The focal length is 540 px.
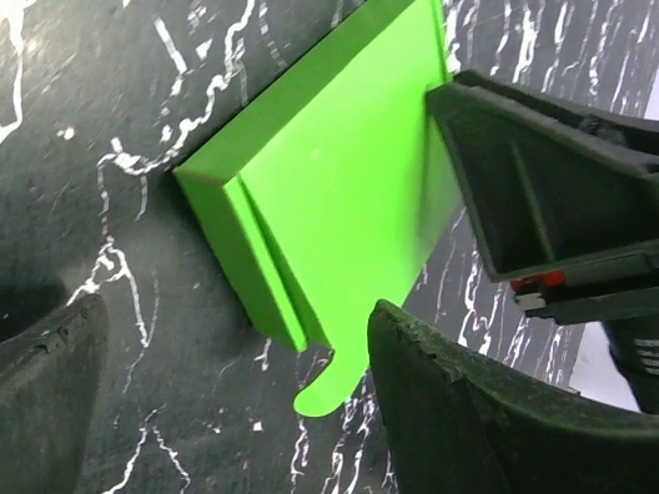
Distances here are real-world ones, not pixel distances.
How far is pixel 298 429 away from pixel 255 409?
0.132 feet

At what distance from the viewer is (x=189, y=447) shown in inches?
7.95

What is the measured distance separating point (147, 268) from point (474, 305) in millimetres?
288

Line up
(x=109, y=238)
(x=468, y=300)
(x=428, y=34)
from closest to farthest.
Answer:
(x=109, y=238) < (x=428, y=34) < (x=468, y=300)

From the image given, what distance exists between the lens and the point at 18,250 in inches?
5.14

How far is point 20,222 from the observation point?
0.13 meters

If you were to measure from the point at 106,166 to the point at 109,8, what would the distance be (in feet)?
0.14

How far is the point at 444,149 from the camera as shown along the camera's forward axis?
0.25m

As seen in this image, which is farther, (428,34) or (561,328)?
(561,328)

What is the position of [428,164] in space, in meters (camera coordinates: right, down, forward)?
(0.041, -0.035, 0.238)

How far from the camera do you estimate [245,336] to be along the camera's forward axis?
212 millimetres

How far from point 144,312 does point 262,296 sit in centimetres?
4.1

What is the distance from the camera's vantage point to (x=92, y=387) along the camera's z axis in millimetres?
126

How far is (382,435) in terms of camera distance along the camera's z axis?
33.7cm

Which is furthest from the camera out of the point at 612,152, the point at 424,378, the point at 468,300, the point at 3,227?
the point at 468,300

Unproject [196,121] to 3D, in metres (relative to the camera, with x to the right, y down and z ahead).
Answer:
(-0.042, -0.040, 0.167)

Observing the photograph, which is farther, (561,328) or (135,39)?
(561,328)

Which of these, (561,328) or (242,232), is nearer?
(242,232)

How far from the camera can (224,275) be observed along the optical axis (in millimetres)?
194

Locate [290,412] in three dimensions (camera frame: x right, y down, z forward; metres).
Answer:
(-0.019, 0.076, 0.250)

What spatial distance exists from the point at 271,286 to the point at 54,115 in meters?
0.09

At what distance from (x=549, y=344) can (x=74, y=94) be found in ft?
1.88

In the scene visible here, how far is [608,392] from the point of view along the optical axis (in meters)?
0.74
